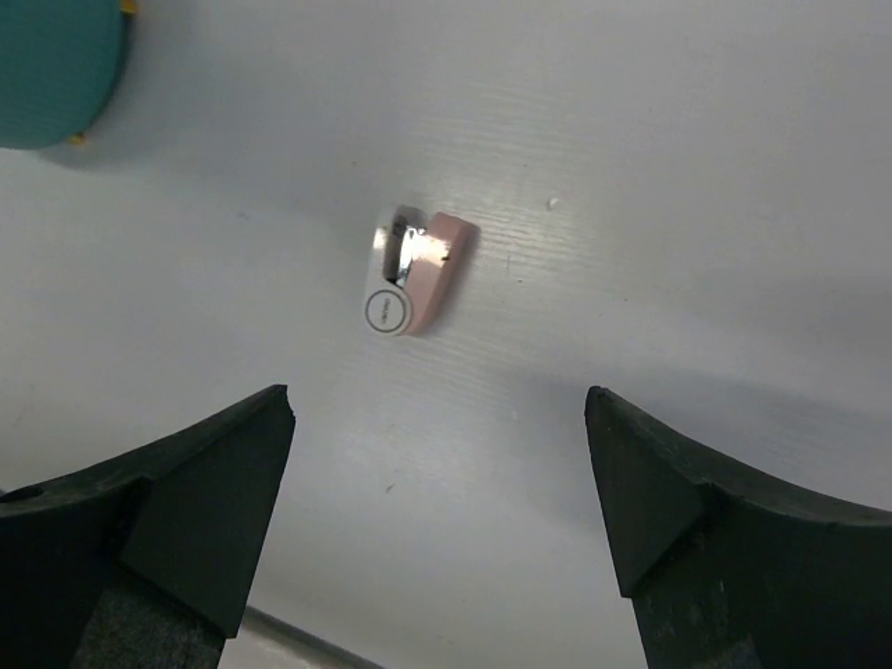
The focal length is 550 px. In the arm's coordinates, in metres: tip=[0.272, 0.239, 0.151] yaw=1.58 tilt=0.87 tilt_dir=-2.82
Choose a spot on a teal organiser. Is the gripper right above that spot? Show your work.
Teal organiser: pixel (63, 48)
Where the gripper would land: (537, 354)
Offset right in the picture ~ -0.232 m
Offset up in the picture ~ 0.155 m
Picture right, in the arm's axes = (cos(yaw), sin(yaw)) = (cos(1.58), sin(1.58)) = (-0.009, 1.000)
Picture up, in the arm's axes = (-sin(yaw), cos(yaw)) = (-1.000, -0.009)
Move = offset right * picture right + offset up * picture up = -0.232 * (-0.009, 1.000) + 0.155 * (-1.000, -0.009) = (-0.153, -0.233) m
Target = tip + move = (0.272, 0.239) + (-0.153, -0.233) = (0.119, 0.006) m
Length of the move = sqrt((-0.153)**2 + (-0.233)**2) = 0.279 m
Lined up (within 0.02 m)? 0.279 >= 0.02, so no
